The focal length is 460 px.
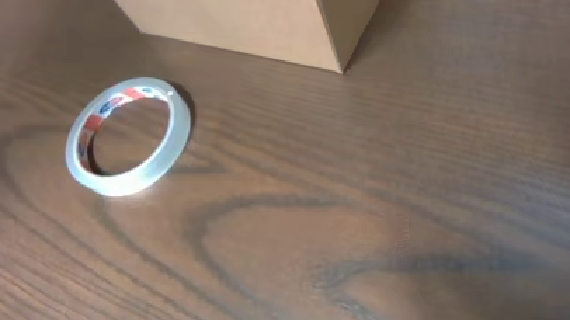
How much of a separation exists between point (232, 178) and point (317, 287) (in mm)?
96

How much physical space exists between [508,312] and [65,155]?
0.328 meters

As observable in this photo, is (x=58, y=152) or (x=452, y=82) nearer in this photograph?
(x=452, y=82)

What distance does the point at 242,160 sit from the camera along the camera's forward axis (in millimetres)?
311

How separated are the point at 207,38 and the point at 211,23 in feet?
0.076

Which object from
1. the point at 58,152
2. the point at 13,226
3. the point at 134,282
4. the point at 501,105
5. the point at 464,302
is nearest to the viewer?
the point at 464,302

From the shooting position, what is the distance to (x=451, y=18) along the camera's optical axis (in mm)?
314

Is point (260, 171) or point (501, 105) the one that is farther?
point (260, 171)

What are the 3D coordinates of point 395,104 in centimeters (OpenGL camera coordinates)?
(7.2, 3.6, -29.4)

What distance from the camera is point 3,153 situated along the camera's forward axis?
38.9 centimetres

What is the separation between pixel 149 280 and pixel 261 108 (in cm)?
13.6

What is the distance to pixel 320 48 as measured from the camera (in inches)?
12.10

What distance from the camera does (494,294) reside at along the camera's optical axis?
0.720ft

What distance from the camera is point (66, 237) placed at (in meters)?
0.326

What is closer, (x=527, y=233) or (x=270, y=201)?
(x=527, y=233)

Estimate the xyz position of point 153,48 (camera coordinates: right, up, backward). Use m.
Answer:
(-0.107, 0.091, -0.395)

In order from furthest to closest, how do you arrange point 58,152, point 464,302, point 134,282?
1. point 58,152
2. point 134,282
3. point 464,302

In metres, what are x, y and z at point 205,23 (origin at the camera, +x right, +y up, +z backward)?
(-0.057, 0.099, -0.347)

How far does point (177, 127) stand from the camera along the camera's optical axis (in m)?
0.333

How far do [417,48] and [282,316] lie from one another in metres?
0.197

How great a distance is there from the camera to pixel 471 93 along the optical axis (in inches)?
11.04

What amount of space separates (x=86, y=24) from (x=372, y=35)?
0.269 meters

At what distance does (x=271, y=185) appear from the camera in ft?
0.964
